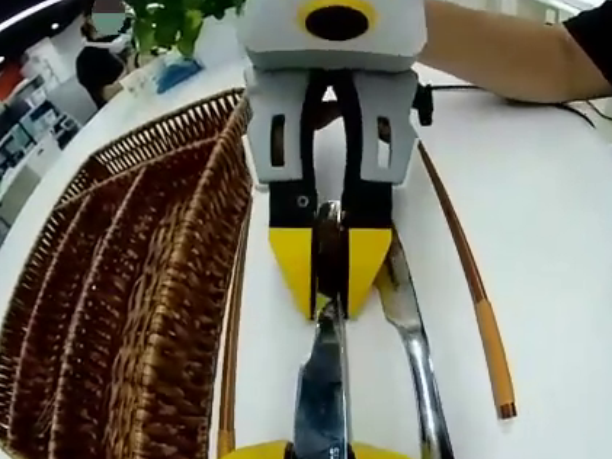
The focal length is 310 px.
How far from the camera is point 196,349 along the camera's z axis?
0.142 metres

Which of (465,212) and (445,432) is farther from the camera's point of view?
(465,212)

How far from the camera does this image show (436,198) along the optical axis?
0.192m

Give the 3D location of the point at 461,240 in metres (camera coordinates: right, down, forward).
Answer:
(0.091, 0.003, 0.164)

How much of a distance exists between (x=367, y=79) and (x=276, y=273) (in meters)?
0.122

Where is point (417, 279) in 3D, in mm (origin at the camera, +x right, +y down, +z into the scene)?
(61, 26, 157)

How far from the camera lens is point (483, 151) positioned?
21.2 cm

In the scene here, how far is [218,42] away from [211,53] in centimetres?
3.1

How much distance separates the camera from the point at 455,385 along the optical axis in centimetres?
11.5

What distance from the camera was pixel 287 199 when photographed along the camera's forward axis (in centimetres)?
14.1

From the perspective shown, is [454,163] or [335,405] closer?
[335,405]

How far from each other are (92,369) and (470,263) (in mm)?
242

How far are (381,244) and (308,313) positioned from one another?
0.161 ft

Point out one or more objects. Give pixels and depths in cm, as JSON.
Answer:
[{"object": "steel knife", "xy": [321, 382], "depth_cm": 10.4}, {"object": "wicker tray", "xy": [124, 339], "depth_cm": 17.9}]

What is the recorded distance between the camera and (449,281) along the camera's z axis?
0.495 ft

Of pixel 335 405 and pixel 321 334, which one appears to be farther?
pixel 321 334

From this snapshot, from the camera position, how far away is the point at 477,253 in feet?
0.515

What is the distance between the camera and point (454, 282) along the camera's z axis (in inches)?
5.89
